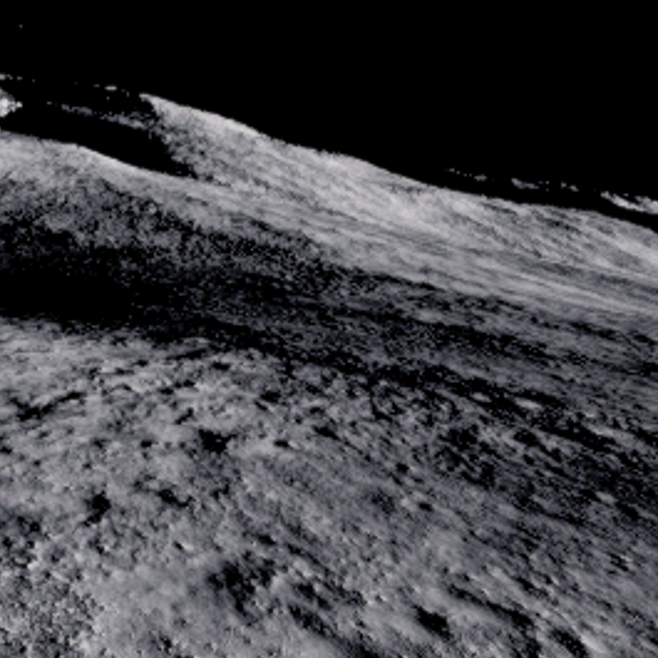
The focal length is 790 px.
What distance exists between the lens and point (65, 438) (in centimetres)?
1217

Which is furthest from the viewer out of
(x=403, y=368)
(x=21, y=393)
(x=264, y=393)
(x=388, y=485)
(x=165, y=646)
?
(x=403, y=368)

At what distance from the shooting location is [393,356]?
1246 inches

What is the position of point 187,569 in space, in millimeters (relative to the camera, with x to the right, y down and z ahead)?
(-1420, 2386, 7982)

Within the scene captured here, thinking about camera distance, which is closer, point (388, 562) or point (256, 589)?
point (256, 589)

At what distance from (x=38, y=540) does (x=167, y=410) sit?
7.66 meters

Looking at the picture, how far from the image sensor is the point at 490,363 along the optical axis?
32.6 meters

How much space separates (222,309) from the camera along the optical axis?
44151 mm

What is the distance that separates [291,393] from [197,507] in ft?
33.4

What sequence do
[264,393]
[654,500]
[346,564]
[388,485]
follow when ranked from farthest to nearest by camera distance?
[264,393] > [654,500] > [388,485] > [346,564]

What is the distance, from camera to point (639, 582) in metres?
9.90

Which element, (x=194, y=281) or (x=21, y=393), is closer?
(x=21, y=393)

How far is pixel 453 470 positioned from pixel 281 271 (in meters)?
56.2

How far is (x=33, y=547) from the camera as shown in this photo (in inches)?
308

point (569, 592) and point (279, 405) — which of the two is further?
point (279, 405)

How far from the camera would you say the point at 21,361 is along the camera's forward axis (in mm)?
19096

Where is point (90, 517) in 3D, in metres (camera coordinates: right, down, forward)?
(-2.69, 2.11, 8.93)

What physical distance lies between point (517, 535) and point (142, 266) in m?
55.8

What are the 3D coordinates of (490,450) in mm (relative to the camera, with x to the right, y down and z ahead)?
(3256, 2458, 16456)

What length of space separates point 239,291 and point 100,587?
4675cm

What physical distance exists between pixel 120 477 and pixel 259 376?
11.8 metres

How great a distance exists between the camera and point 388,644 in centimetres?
718

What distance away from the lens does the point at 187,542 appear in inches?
343
